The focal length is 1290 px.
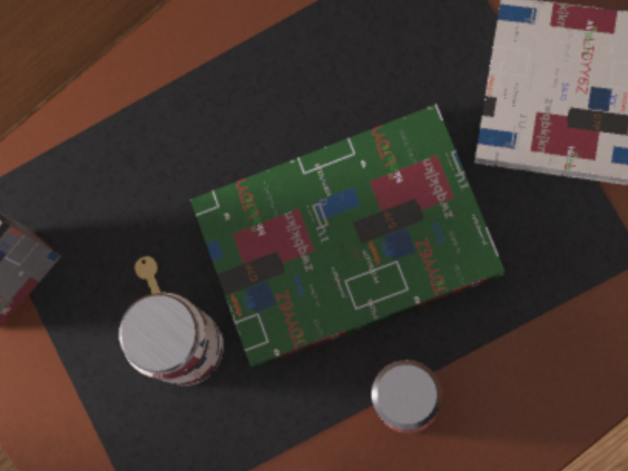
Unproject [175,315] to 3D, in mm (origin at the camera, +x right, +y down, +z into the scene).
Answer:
(-110, 64, 1018)

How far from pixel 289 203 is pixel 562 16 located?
28.8 centimetres

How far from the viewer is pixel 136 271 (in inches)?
45.45

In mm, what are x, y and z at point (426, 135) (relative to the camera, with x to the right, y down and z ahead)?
(97, -87, 1134)

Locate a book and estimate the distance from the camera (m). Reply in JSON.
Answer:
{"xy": [617, 96], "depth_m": 1.131}

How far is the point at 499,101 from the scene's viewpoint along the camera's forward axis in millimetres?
1138

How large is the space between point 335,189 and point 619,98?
0.833 feet

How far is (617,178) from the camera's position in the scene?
44.35 inches

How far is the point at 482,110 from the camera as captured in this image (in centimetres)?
115.9

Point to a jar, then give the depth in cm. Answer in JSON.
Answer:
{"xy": [170, 338], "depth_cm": 101.5}

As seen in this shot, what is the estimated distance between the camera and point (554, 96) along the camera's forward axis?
1.135m

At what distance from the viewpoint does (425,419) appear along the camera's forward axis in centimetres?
98.5

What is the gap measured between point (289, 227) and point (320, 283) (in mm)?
56

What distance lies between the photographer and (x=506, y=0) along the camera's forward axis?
115.3cm

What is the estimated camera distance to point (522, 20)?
114.9 centimetres
